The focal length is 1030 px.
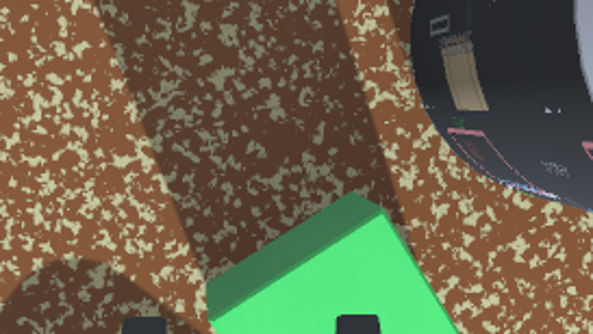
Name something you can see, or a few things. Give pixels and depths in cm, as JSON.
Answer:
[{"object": "block", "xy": [303, 304], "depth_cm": 20.3}]

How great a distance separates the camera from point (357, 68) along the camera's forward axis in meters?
0.24

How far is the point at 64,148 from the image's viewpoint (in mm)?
236

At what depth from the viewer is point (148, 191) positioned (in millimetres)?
239

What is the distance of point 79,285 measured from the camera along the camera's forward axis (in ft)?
0.78

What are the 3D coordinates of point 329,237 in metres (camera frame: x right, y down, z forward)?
(0.007, 0.014, 0.208)

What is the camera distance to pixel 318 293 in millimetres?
203

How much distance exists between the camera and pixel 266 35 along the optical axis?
23.9cm

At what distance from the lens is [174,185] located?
0.24 meters

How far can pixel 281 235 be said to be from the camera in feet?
0.80

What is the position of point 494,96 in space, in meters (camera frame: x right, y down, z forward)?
(0.034, -0.012, 0.182)
